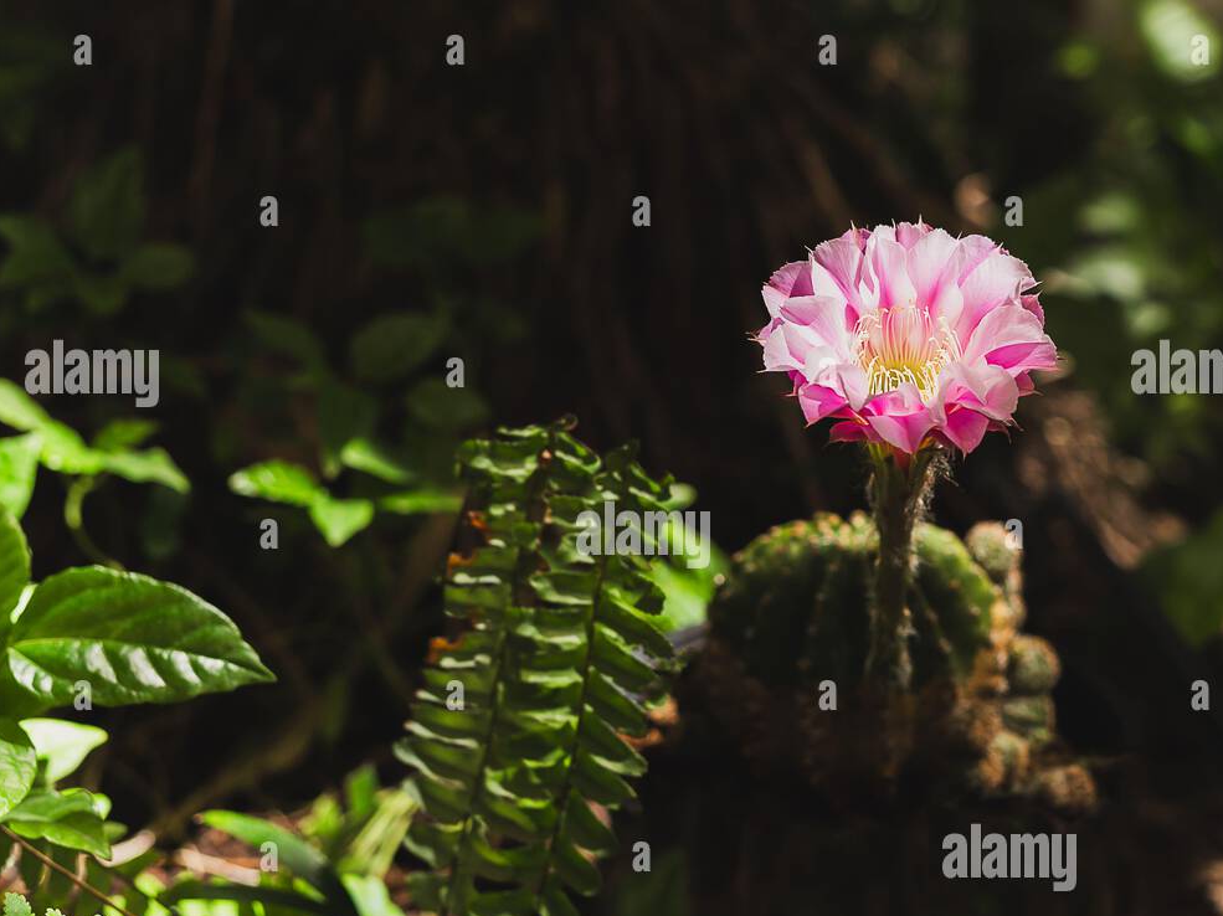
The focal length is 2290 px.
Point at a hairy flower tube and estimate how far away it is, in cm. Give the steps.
Position in the image: (903, 374)
Edges: (890, 690), (910, 225)
Size in pixels = sqrt((910 - 890)^2 + (690 - 225)^2) = 465 px
Actual size ≈ 13.3 cm
Distance from the camera = focal length * actual size / size in pixels = 2290 * 13.3 / 465 = 65.5 cm
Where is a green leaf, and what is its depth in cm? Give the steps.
Position in the image: (126, 639)
Edges: (13, 629), (271, 672)
Size in pixels = sqrt((271 - 13)^2 + (672 - 629)^2) = 262 px
Actual size ≈ 8.0 cm
Distance from the camera = focal length * actual size / size in pixels = 2290 * 8.0 / 262 = 69.9 cm
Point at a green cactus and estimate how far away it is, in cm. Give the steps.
Position in the image: (947, 653)
Edges: (712, 607), (1089, 778)
Size in pixels = sqrt((1089 - 712)^2 + (778 - 607)^2) = 414 px
Actual size ≈ 13.9 cm
Distance from the camera = focal length * actual size / size in pixels = 2290 * 13.9 / 414 = 76.9 cm
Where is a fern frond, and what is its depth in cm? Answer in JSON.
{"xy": [529, 710], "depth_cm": 72.5}
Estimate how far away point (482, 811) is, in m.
0.740
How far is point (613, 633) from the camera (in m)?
0.719
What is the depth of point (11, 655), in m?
0.702
